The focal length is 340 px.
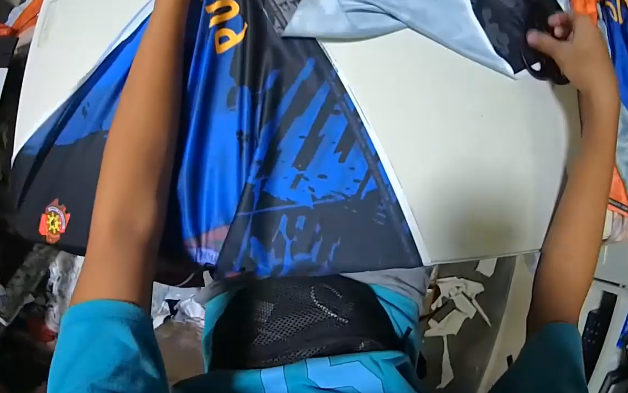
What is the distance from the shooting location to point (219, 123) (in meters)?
0.315

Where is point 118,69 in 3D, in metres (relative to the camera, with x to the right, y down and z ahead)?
(-0.217, -0.137, 0.313)

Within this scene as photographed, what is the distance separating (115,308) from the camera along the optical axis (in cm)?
19.8

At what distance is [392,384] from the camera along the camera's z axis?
0.322 m

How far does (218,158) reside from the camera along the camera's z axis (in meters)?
0.313

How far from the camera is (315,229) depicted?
31.3cm

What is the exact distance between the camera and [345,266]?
31.3 centimetres

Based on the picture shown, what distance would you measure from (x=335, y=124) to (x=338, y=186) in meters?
0.058

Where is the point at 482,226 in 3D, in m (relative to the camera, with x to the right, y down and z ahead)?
(0.169, 0.034, 0.312)

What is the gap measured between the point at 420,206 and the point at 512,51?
0.217 meters

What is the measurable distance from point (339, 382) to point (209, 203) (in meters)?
0.231

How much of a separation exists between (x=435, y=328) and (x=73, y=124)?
3.747 feet

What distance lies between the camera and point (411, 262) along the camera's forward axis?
312 mm

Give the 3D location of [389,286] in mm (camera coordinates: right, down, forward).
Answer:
(106, 127, 456)

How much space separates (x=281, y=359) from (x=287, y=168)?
0.197m

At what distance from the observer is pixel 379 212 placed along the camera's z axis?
31.4 centimetres

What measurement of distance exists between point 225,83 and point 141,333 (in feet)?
0.802

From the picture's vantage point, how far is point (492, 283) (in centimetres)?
106.8
